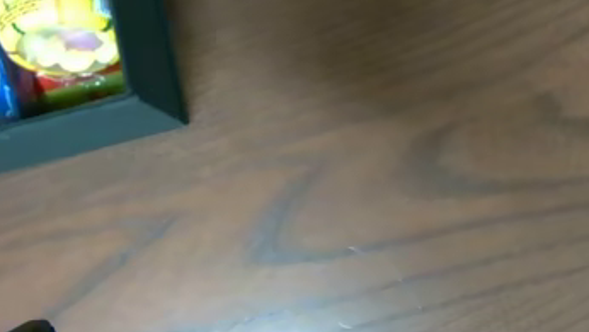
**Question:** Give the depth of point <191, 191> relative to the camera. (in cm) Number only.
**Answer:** 30.8

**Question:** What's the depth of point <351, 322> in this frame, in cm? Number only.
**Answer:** 29.4

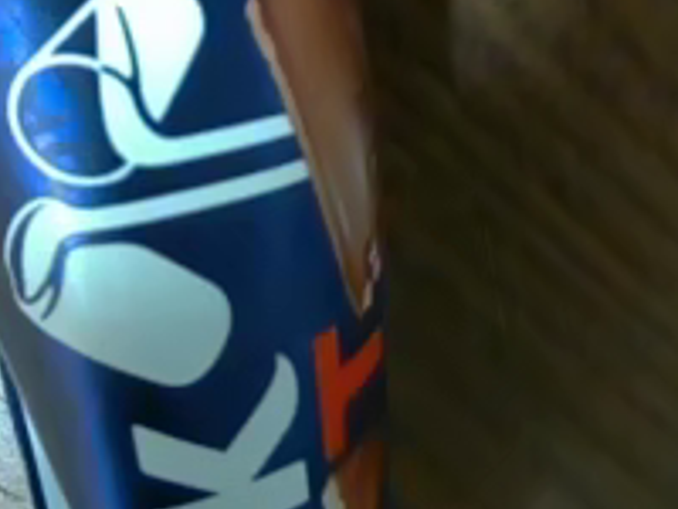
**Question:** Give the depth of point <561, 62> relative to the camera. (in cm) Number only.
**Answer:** 8.0

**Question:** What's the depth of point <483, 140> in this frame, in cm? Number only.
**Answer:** 8.2

